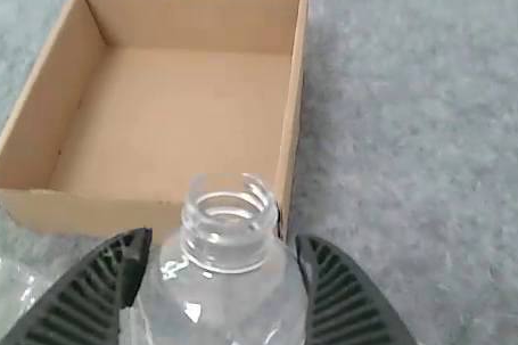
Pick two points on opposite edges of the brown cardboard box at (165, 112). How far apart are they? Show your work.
Physical size ≈ 16.0 cm
Endpoints: (12, 110), (298, 114)
Size in pixels = √((298 − 12)² + (114 − 110)²) = 286 px
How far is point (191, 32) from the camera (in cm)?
36.7
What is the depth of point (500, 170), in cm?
31.3
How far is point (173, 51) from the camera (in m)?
0.385
